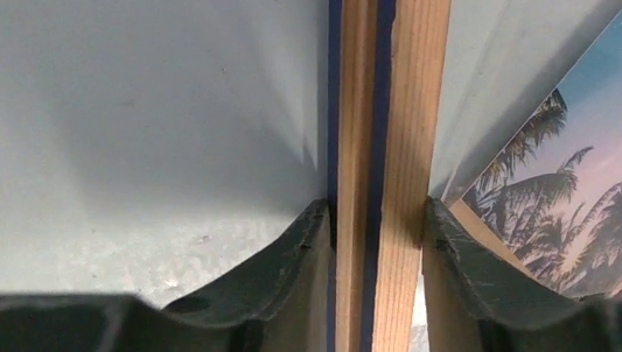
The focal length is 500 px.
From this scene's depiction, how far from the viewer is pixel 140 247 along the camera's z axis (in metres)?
0.131

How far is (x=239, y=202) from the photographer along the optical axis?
13.7cm

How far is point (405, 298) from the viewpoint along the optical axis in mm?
149

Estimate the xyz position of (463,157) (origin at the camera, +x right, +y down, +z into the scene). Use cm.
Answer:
(5.3, -0.6, 17.0)

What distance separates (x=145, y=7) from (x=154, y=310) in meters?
0.080

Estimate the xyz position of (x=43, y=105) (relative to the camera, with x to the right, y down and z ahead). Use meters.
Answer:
(-0.051, -0.014, 0.105)

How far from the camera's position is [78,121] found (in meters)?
0.109

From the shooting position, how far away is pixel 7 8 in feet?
0.309

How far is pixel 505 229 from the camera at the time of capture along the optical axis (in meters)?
0.201

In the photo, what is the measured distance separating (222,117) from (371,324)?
7.5 centimetres

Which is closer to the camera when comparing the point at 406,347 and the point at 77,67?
the point at 77,67

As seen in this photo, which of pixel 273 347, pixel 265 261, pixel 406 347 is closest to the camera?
pixel 273 347

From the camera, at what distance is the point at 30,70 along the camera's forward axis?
3.96 inches

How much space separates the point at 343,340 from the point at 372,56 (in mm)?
90

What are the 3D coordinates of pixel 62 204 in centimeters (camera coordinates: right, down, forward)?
(-5.3, 0.6, 11.7)

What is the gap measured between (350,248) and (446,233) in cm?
3.6

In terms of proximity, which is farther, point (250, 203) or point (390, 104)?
point (250, 203)

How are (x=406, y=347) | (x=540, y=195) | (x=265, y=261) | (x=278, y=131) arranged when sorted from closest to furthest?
(x=265, y=261)
(x=278, y=131)
(x=406, y=347)
(x=540, y=195)

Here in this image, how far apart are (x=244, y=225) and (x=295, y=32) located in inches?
2.15

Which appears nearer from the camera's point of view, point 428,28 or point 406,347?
point 428,28

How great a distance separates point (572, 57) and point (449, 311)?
0.459 feet

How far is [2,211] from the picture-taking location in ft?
0.367

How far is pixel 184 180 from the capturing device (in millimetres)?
127
